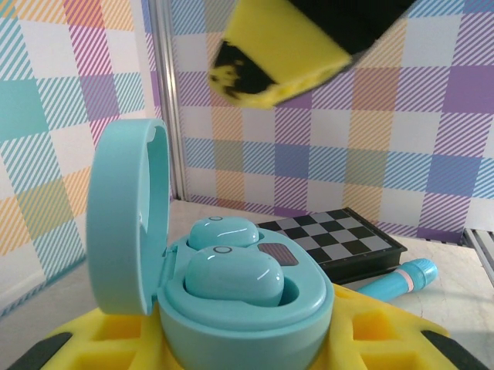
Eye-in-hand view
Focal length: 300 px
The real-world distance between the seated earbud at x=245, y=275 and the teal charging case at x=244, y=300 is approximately 0.2 inches.
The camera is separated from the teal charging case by 2.3 inches.
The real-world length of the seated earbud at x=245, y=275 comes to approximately 0.8 inches.
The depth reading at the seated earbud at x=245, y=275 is 2.3 inches.
